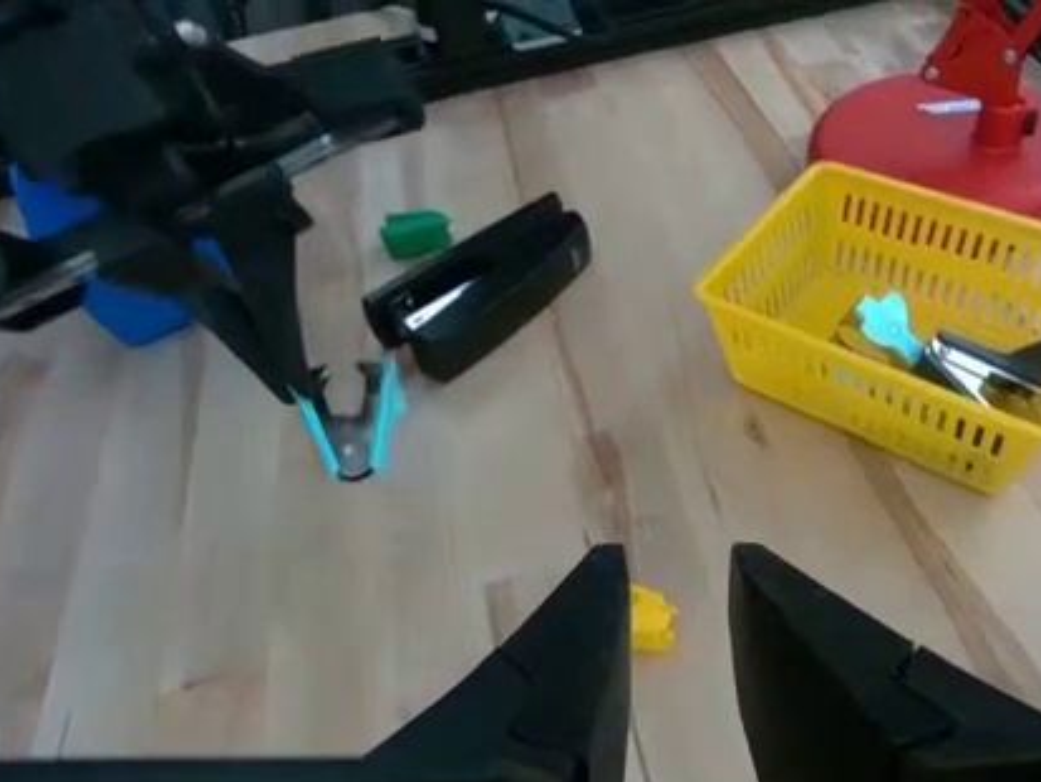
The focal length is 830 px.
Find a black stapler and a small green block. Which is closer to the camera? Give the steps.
Black stapler: at (475, 293), depth ≈ 40.1 cm
Small green block: at (412, 228), depth ≈ 46.2 cm
Compare the depths: 40.1 < 46.2
Answer: black stapler
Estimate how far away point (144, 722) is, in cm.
30.6
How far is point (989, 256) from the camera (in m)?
0.36
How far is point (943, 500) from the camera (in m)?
0.33
